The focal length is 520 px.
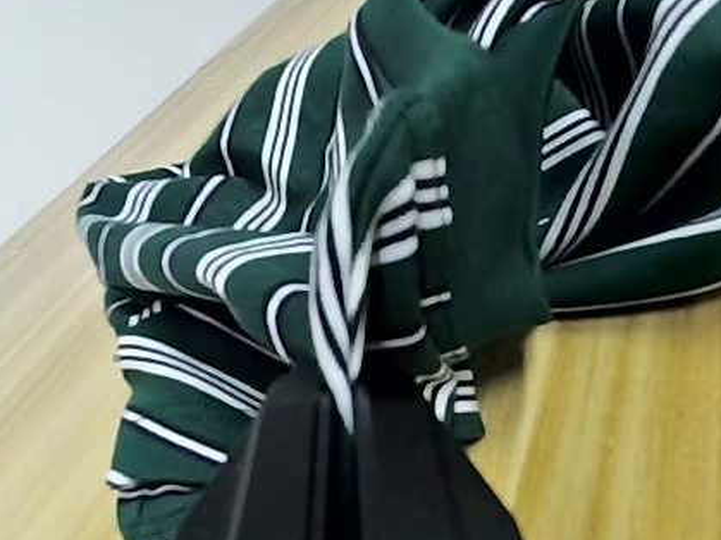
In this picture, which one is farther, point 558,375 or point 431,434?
point 558,375

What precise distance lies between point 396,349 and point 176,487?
78 millimetres

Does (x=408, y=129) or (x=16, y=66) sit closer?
(x=408, y=129)

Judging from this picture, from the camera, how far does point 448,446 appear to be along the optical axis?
0.214 ft

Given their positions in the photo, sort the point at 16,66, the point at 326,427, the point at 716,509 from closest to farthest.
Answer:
1. the point at 326,427
2. the point at 716,509
3. the point at 16,66

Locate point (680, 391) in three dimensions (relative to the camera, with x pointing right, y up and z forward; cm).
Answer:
(7.6, -3.0, 13.1)

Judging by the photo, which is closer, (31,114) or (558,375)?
(558,375)

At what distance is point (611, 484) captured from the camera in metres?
0.119

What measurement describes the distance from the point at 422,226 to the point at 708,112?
9.2 cm

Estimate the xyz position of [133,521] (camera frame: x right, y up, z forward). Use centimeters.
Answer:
(-6.0, -6.6, 12.4)

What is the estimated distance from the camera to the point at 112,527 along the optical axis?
16.1 centimetres

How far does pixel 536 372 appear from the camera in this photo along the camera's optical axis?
0.148m

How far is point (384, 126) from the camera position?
0.268 ft

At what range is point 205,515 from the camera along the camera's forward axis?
0.185ft

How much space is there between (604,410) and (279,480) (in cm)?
10.2

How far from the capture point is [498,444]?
135 millimetres

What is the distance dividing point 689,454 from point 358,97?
0.110m

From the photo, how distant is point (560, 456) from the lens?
128 millimetres

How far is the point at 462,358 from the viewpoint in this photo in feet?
0.425

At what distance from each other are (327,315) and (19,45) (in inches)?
26.47

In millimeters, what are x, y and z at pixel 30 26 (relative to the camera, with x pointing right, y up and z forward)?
(-365, 267, 588)

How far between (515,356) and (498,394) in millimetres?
14

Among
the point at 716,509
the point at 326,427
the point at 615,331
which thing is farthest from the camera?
the point at 615,331
